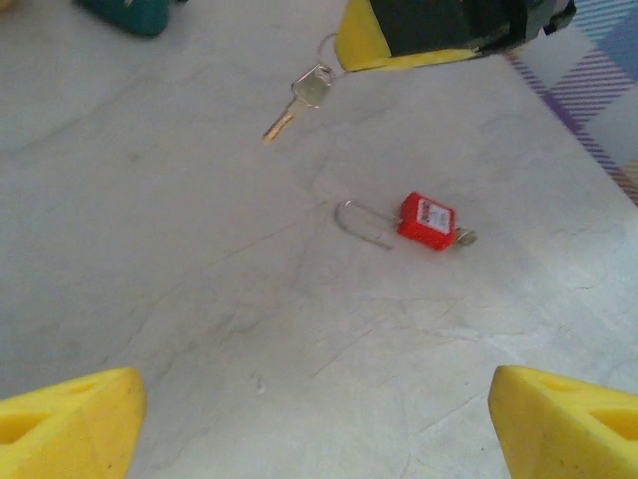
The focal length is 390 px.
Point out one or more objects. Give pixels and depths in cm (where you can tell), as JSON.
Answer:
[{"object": "key", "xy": [299, 97]}, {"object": "red padlock", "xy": [426, 222], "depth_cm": 33.5}]

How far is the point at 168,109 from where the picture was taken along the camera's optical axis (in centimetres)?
32.5

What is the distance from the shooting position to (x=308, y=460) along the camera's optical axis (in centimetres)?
22.5

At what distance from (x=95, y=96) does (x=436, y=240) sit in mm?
303

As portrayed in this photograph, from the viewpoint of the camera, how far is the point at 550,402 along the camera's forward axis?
0.236 feet

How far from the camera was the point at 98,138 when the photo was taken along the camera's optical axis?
28.6 cm

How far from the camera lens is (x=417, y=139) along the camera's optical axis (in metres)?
0.43

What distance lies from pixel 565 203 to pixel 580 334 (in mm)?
186

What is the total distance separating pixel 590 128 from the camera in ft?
2.11

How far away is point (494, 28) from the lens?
15.2 cm

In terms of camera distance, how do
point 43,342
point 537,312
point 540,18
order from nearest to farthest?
point 540,18 < point 43,342 < point 537,312

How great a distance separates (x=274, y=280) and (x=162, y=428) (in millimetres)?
113

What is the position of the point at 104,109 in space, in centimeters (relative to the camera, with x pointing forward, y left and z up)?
(30.1, 16.2, 10.2)

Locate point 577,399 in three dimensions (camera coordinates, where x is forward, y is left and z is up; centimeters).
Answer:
(7.2, -4.9, -2.9)

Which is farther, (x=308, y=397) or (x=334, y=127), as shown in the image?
(x=334, y=127)

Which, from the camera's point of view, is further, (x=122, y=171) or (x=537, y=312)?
(x=537, y=312)

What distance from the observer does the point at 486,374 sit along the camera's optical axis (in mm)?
301

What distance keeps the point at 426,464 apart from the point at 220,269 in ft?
0.60
